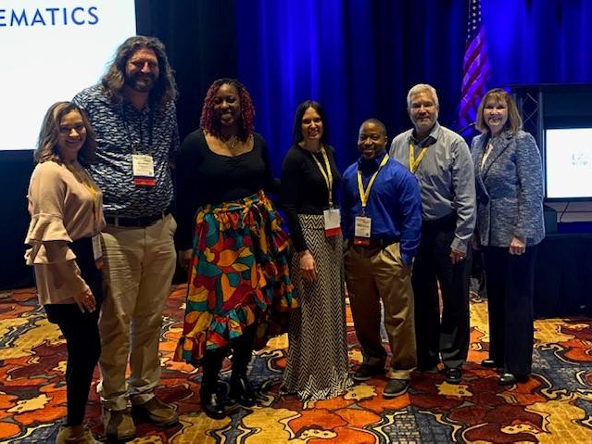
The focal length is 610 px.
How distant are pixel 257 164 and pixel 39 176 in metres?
0.91

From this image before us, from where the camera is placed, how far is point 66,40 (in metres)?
5.08

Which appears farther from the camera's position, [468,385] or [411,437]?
[468,385]

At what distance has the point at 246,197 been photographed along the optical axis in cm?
266

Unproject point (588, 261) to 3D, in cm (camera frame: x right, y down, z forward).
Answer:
(196, 27, 411)

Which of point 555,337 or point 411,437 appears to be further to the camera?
point 555,337

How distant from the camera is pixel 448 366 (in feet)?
10.3

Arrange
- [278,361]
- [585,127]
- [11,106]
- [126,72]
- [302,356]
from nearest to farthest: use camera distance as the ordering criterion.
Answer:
1. [126,72]
2. [302,356]
3. [278,361]
4. [585,127]
5. [11,106]

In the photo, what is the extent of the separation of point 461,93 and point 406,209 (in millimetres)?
3149

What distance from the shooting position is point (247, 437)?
2535 mm

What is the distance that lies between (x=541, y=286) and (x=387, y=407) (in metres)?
1.83

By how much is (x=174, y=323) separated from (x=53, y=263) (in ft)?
7.75

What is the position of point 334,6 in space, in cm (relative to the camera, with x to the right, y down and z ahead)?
(36, -200, 573)

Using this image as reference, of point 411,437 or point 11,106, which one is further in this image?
point 11,106

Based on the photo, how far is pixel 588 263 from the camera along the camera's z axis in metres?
4.11

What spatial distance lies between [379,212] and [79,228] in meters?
1.35

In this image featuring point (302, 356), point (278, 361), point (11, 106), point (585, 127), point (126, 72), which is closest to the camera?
point (126, 72)

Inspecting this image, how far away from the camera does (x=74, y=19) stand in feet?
16.6

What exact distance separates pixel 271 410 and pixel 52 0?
3.98m

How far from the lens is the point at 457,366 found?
3.13 meters

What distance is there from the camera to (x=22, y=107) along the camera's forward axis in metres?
5.17

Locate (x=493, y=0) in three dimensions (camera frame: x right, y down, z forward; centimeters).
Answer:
(184, -207, 573)

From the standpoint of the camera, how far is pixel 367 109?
19.1ft
